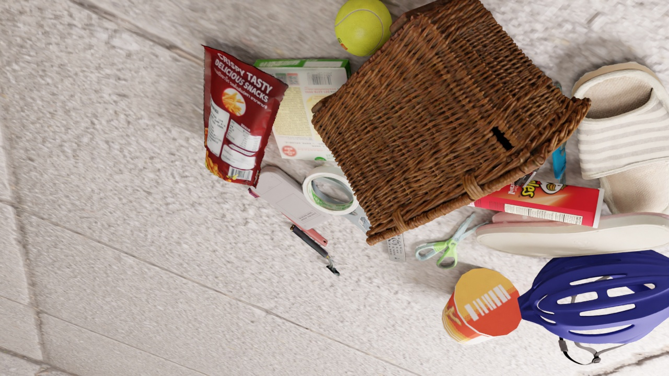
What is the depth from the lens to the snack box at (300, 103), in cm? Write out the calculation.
Opposite edges: (303, 58), (303, 160)
Physical span across the line of sight ≈ 14.4 cm
Apparent span = 160 − 58 = 102 px
Focal length ≈ 480 px
Distance = focal length × physical span / apparent span = 480 × 14.4 / 102 = 67.8 cm
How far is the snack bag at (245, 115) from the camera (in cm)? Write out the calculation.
Opposite edges: (242, 61), (242, 184)
Physical span across the line of sight ≈ 17.9 cm
Apparent span = 184 − 61 = 123 px
Distance = focal length × physical span / apparent span = 480 × 17.9 / 123 = 69.9 cm
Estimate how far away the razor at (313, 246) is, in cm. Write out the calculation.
Opposite edges: (293, 225), (339, 274)
Physical span across the line of sight ≈ 13.3 cm
Apparent span = √((339 − 293)² + (274 − 225)²) = 67 px
Distance = focal length × physical span / apparent span = 480 × 13.3 / 67 = 95.3 cm
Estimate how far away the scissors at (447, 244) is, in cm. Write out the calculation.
Opposite edges: (422, 260), (486, 222)
Physical span across the line of sight ≈ 13.0 cm
Apparent span = √((486 − 422)² + (260 − 222)²) = 74 px
Distance = focal length × physical span / apparent span = 480 × 13.0 / 74 = 84.3 cm
